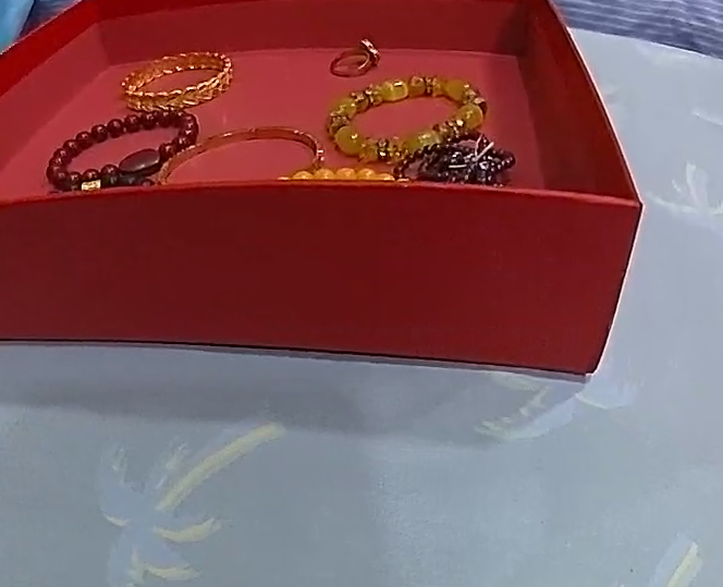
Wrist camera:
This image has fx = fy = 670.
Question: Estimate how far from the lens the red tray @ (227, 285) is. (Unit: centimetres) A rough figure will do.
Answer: 16 cm.

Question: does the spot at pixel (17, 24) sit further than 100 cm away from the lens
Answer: No.

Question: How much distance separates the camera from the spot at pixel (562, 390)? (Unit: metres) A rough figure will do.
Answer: About 0.16 m.

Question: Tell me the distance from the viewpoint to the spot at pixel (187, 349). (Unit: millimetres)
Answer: 177 mm, roughly.

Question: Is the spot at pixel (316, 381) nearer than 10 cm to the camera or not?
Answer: No.

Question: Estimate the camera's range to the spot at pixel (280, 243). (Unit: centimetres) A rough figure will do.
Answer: Approximately 15 cm.

